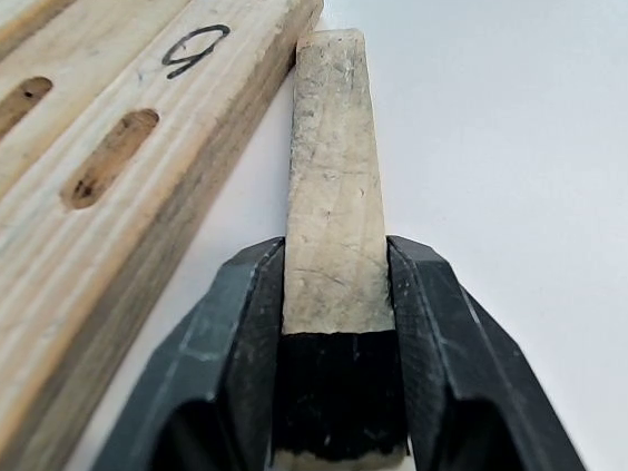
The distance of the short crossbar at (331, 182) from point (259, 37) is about 2.5 inches.
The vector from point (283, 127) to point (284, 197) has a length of 1.3 inches.
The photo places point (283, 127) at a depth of 5.2 inches.
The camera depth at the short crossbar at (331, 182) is 4.1 inches.
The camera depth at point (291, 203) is 3.9 inches.
